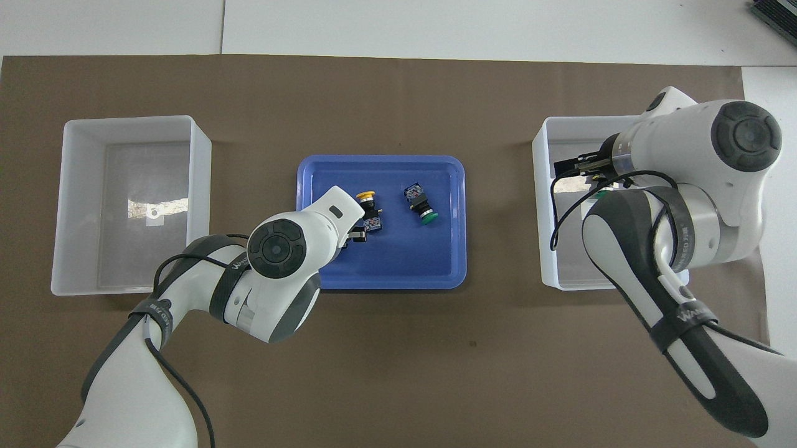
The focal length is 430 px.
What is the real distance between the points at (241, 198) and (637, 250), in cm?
73.2
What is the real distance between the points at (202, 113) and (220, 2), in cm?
26.2
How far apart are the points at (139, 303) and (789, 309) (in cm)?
114.3
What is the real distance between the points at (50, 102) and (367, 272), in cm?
77.9
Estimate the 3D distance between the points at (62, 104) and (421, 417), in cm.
100.1
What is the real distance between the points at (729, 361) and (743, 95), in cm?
83.4
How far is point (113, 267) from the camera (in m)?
0.855
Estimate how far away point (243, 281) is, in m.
0.537
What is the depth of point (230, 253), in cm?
55.2
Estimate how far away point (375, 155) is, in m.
0.873
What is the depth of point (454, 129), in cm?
90.8
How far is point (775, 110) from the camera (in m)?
0.922
